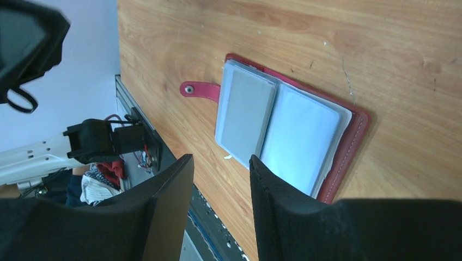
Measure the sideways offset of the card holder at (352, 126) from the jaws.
8.5 centimeters right
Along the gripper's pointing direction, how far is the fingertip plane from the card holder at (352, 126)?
roughly 1.6 centimeters
